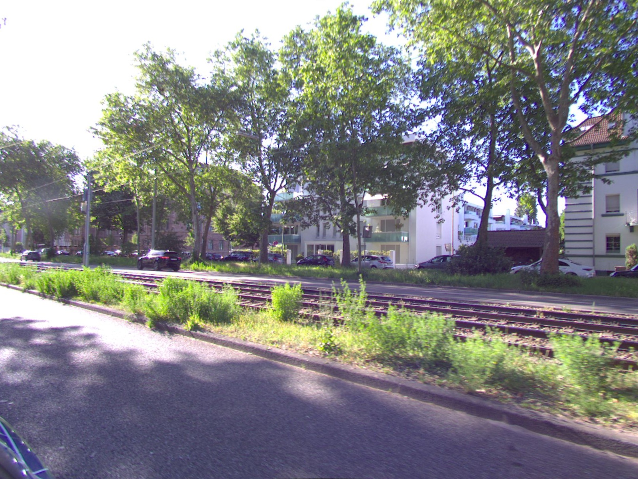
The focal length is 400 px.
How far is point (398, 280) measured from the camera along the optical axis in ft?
70.6

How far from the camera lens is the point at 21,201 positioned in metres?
66.4

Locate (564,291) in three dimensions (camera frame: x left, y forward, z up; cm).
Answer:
(-1003, 1617, -207)

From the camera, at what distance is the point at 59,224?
229 feet

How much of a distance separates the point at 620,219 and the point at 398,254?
20789 mm

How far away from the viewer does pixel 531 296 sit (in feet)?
47.3

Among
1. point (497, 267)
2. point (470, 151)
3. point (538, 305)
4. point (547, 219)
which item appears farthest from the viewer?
point (470, 151)

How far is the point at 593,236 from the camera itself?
33300 mm

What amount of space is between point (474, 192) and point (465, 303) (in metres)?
16.1

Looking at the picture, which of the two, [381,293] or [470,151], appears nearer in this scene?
[381,293]

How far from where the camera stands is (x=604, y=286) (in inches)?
637

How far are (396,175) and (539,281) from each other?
1056 centimetres

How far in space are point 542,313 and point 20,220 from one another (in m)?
86.9

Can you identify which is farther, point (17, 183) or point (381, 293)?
point (17, 183)

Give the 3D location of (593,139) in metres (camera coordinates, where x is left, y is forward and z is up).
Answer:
(-23.28, 33.44, 8.27)

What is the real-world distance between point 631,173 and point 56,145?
2920 inches

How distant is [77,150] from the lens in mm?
59339

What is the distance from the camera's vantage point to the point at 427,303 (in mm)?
11898

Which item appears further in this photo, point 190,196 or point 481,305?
point 190,196

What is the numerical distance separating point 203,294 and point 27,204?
77562 millimetres

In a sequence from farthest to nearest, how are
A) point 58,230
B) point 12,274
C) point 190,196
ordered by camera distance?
point 58,230 → point 190,196 → point 12,274

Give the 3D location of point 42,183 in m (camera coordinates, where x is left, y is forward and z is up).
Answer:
(38.19, 55.55, 7.62)

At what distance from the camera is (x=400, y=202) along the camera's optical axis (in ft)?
106
